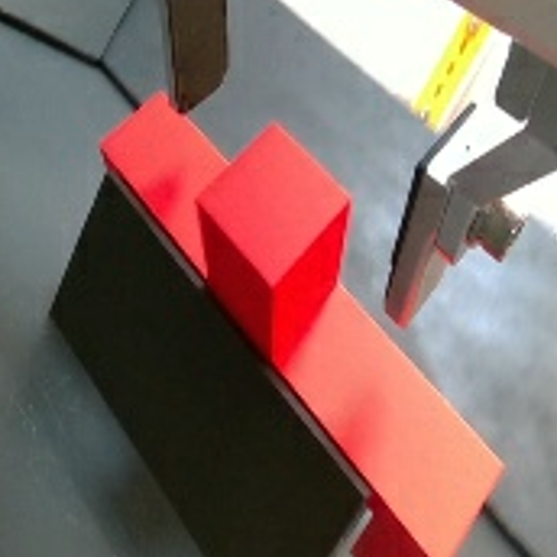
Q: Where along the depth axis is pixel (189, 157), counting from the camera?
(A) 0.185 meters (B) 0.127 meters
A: (A)
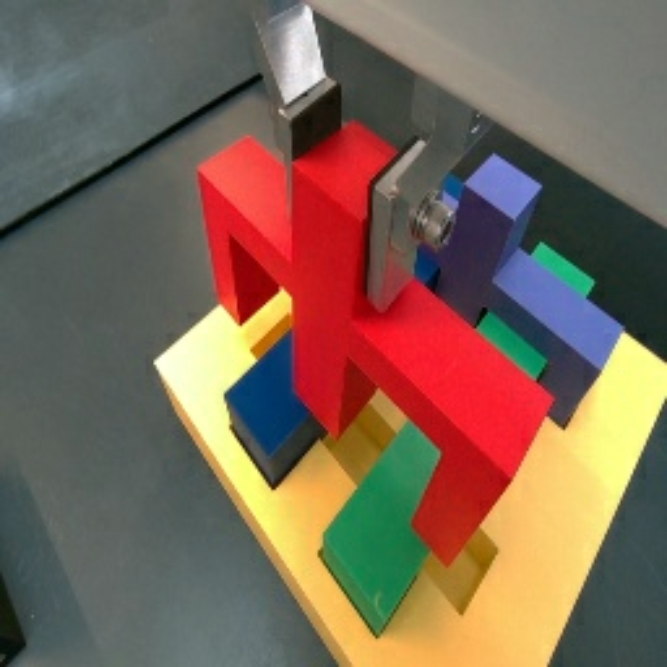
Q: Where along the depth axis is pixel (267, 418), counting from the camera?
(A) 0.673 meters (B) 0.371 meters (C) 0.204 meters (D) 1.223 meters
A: (C)
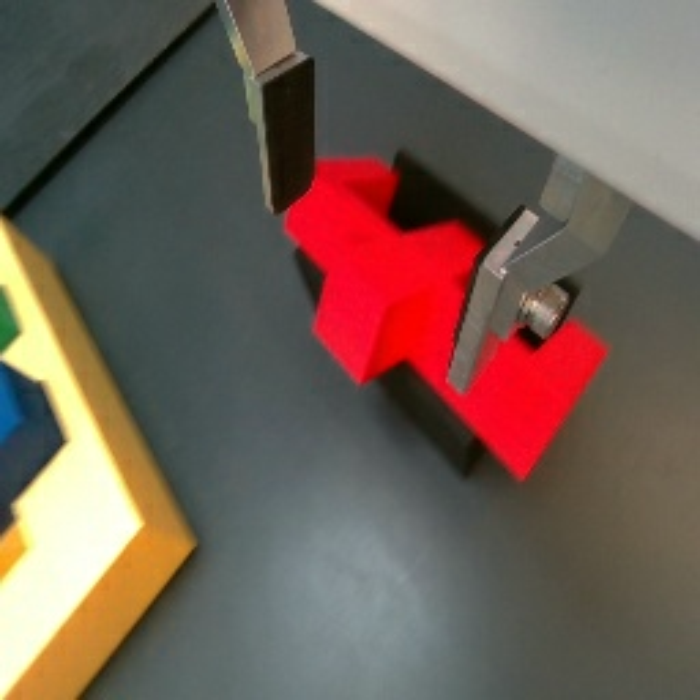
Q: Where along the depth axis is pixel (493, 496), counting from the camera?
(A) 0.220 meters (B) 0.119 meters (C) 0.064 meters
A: (A)
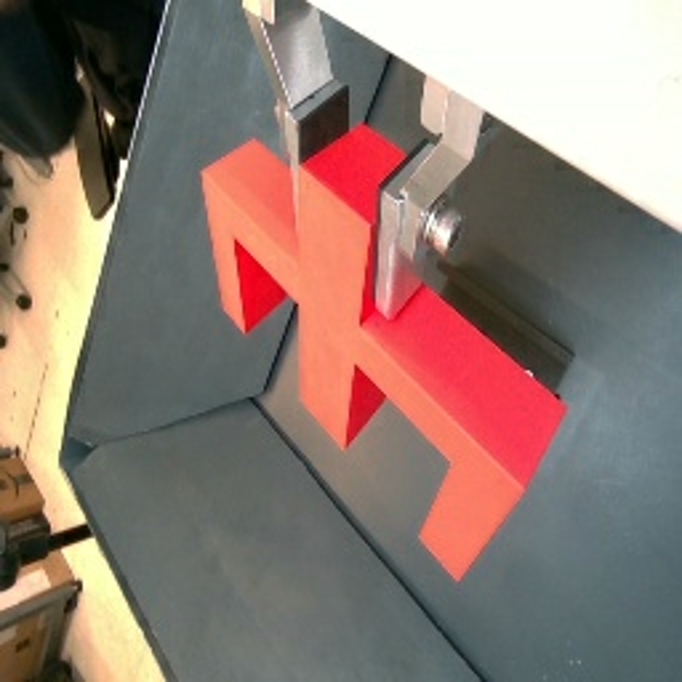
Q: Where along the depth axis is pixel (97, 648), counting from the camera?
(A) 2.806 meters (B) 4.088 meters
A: (A)
